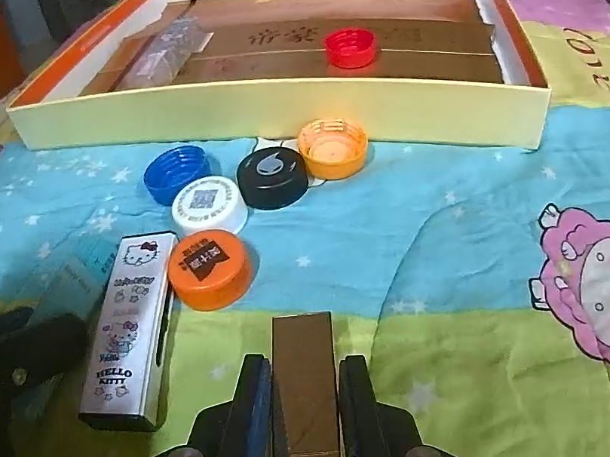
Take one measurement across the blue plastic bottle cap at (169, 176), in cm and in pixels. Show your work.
True size: about 3.1 cm
Edge pixels: (149, 192), (203, 150)
Size in the image = sqrt((203 - 149)^2 + (192 - 150)^2) = 68 px
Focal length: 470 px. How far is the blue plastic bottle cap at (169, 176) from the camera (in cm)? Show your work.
Depth = focal length * true size / size in the image = 470 * 3.1 / 68 = 21.4 cm
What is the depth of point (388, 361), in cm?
14.1
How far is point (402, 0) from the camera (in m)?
0.330
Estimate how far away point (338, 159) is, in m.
0.197
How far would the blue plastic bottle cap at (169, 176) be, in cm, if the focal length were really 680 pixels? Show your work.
Depth = focal length * true size / size in the image = 680 * 3.1 / 68 = 31.0 cm
